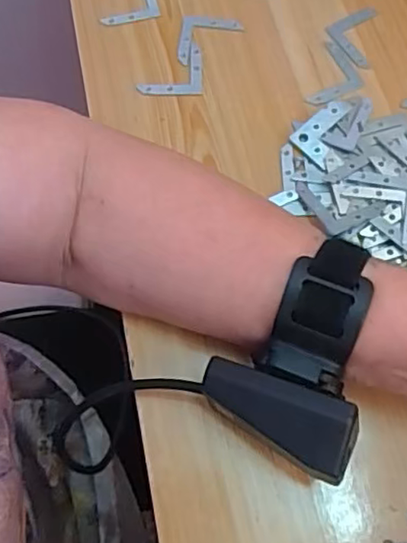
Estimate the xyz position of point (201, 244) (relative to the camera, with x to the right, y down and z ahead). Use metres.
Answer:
(0.000, -0.014, 0.274)

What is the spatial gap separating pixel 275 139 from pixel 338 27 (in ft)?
0.36

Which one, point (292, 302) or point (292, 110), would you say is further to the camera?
point (292, 110)

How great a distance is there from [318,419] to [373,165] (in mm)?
169

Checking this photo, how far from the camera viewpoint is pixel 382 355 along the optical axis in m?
0.26

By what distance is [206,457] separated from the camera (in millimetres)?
308

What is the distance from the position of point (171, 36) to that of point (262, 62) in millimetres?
68

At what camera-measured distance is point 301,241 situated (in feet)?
0.89

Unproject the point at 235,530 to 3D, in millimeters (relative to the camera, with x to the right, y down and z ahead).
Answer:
(16, 118, 298)

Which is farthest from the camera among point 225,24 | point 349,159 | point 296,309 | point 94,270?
point 225,24

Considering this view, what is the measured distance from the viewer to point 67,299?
0.55 m

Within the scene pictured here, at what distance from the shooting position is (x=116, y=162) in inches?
11.17

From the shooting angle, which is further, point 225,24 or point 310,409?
point 225,24

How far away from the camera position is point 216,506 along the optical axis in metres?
0.30

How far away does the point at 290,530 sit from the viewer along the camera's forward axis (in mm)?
297

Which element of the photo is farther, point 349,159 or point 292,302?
point 349,159

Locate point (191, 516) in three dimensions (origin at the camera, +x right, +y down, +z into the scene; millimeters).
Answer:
(-4, 113, 302)

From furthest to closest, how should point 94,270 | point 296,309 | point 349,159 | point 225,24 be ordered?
point 225,24, point 349,159, point 94,270, point 296,309

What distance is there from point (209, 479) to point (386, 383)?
9.9 centimetres

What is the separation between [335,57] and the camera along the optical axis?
0.39 m

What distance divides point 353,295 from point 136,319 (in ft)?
0.40

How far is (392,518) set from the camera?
0.976ft

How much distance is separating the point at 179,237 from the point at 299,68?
182 mm
